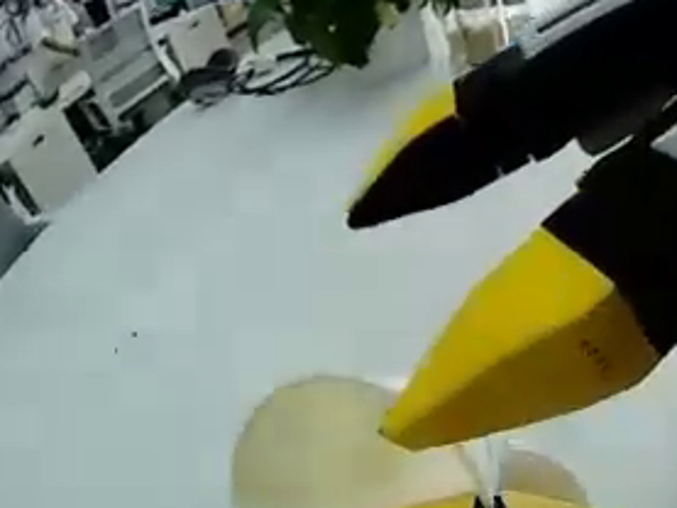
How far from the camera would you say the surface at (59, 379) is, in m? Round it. Approx. 0.57 m.
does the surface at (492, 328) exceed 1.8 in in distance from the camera Yes.
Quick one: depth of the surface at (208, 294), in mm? Approx. 554 mm.
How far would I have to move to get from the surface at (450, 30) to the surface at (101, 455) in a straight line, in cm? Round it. Approx. 77 cm.
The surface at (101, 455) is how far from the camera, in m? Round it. Approx. 0.45 m.
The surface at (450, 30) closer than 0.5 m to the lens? No.
